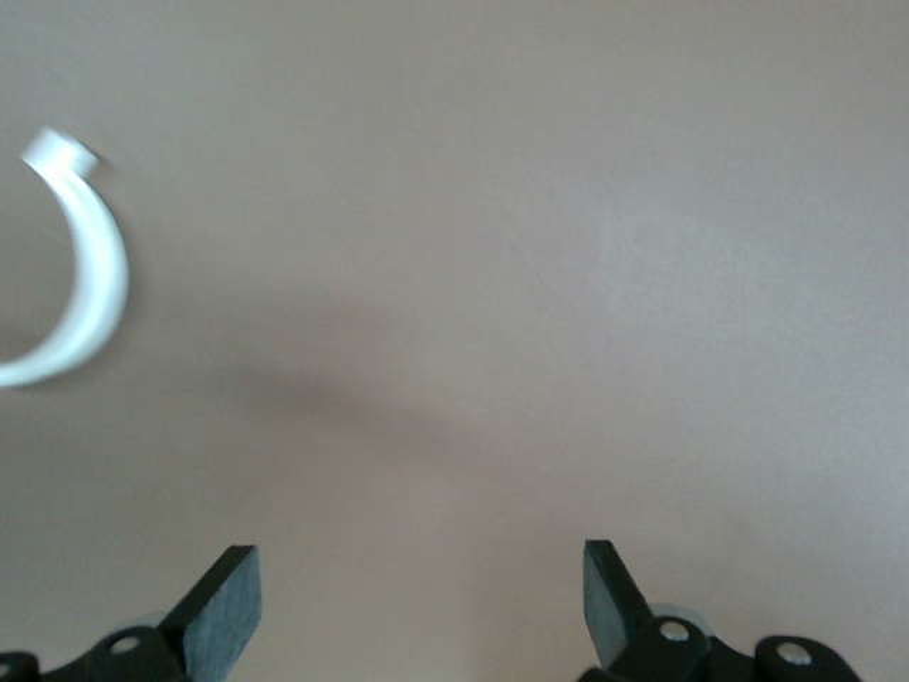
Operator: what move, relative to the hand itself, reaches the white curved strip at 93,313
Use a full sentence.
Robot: The end effector reaches the white curved strip at 93,313 with its fingertips after moving 23.2 cm to the left, 6.7 cm up and 20.2 cm forward.
